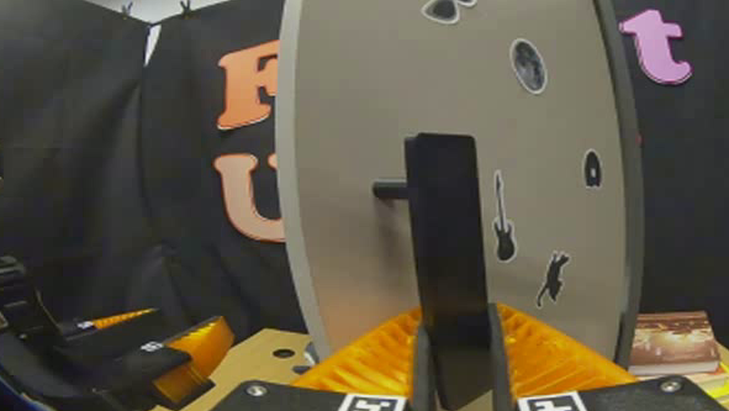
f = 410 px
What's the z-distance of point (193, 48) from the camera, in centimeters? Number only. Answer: 114.6
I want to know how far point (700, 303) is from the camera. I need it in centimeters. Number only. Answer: 75.7
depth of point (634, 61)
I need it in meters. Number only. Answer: 0.824
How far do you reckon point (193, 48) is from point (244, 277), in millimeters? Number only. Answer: 852
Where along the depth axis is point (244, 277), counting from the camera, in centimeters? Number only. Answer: 115.8
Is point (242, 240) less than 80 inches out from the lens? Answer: yes
